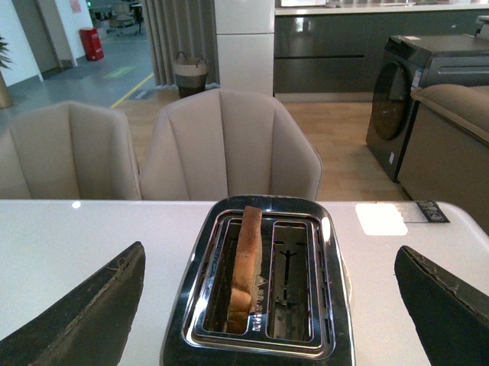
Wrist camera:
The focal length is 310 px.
The alignment correction needed for the bread slice @ (246, 262) in the gripper's own frame is 0.7 centimeters left and 11.7 centimeters down.
Viewed through the wrist-mounted camera, the toaster @ (263, 283) is displaced vertically from the gripper's boresight by 14.1 centimeters down.
The forward distance from the fingertips along the tool axis to the bread slice @ (246, 262) is 11.7 centimeters.
